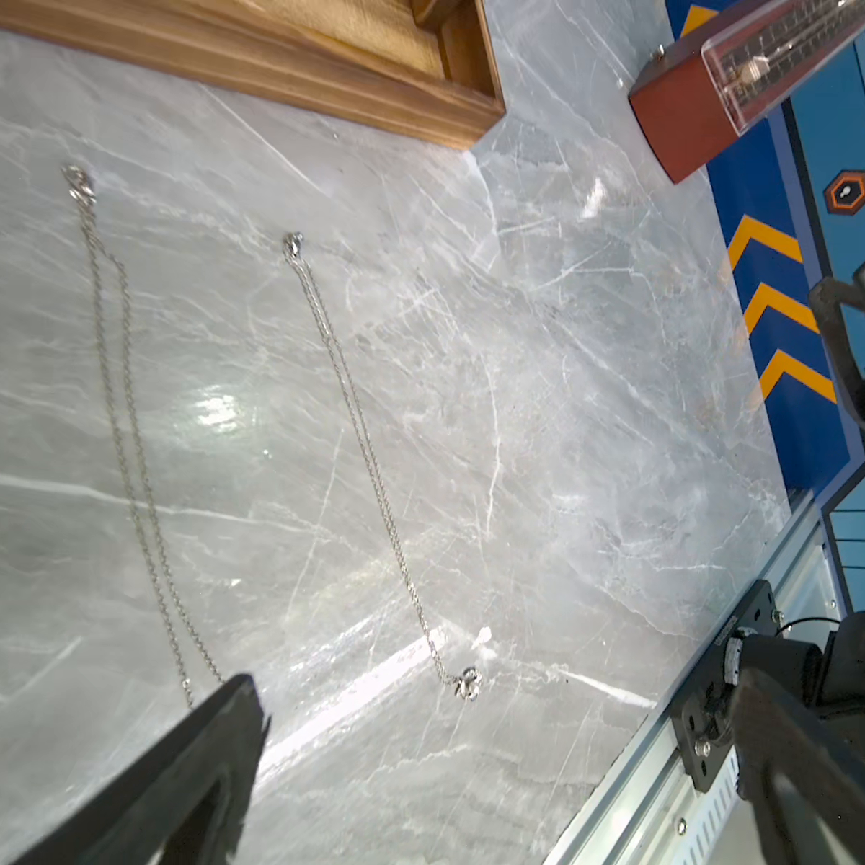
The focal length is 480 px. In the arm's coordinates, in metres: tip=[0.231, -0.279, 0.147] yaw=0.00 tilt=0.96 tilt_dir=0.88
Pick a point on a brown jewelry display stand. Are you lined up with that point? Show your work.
Brown jewelry display stand: at (388, 64)
Going straight down, the gripper lands at: (274, 621)
Offset right in the image: about 0.015 m
Offset up in the image: about 0.226 m
Image right, in the arm's axes = (cos(yaw), sin(yaw)) = (cos(0.00), sin(0.00)) = (1.000, 0.000)
Image up, in the arm's axes = (-sin(yaw), cos(yaw)) = (0.000, 1.000)
Move = offset right * image right + offset up * image up = 0.015 * (1.000, 0.000) + 0.226 * (0.000, 1.000) = (0.015, 0.226) m
New position = tip + move = (0.231, -0.279) + (0.015, 0.226) = (0.246, -0.053) m
Distance to move = sqrt(0.015^2 + 0.226^2) = 0.226 m
Lined up (within 0.02 m)? 0.226 >= 0.02, so no
